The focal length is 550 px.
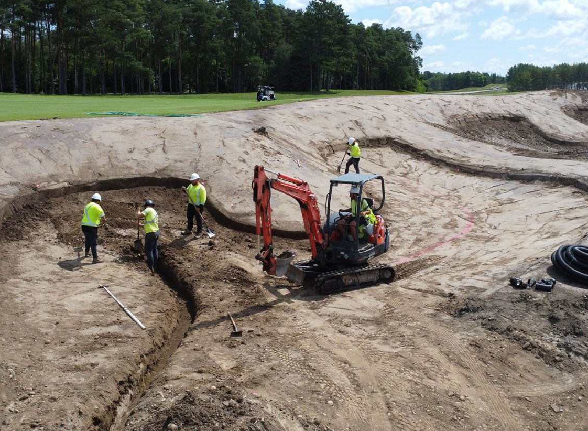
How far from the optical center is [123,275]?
13.4 m

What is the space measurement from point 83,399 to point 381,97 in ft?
105

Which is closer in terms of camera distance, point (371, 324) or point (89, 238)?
point (371, 324)

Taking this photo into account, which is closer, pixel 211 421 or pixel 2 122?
pixel 211 421

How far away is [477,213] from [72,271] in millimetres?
14584

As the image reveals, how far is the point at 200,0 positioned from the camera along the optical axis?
242ft

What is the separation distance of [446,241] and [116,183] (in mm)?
10612

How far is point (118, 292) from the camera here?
484 inches

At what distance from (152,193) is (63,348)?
8779 mm

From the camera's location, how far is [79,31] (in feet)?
197

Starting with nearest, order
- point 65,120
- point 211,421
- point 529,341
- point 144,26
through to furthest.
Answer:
point 211,421 → point 529,341 → point 65,120 → point 144,26

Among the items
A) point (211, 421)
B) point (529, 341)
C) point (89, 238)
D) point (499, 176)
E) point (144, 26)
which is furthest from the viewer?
point (144, 26)

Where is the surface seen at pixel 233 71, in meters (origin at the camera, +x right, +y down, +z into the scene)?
(-8.47, -20.22, 77.34)

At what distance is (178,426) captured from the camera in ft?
23.1

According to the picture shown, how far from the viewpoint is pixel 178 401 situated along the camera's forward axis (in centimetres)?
762

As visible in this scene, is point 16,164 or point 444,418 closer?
point 444,418

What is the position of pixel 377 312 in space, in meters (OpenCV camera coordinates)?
(1.76, 2.03, 11.61)

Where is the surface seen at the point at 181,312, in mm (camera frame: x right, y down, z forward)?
(-2491, 2133, 12217)

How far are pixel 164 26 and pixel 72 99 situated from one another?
114 ft

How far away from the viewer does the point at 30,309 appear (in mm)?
11060

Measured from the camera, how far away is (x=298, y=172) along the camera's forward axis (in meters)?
20.4

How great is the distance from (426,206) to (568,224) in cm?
535

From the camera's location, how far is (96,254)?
1381 cm
